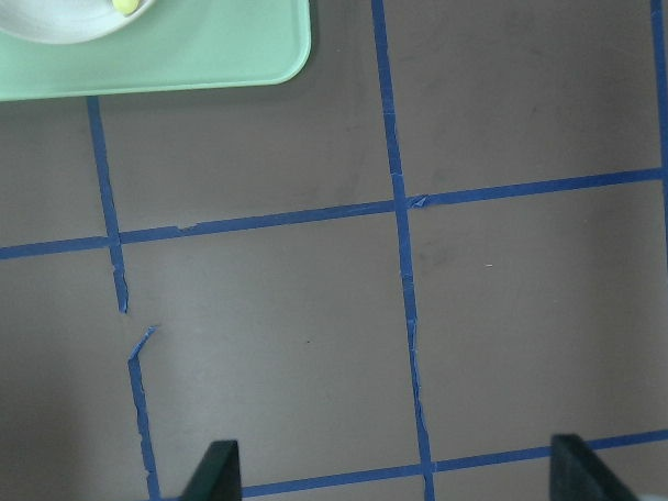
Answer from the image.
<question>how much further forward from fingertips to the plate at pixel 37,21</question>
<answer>10.6 inches</answer>
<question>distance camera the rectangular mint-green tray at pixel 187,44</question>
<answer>16.3 inches</answer>
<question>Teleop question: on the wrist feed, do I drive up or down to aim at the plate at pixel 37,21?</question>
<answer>up</answer>
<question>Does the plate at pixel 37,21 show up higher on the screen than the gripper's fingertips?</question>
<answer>yes</answer>
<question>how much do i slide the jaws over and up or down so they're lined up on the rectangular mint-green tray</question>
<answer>left 5.9 inches and up 8.3 inches</answer>
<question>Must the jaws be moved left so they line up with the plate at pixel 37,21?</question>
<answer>yes</answer>
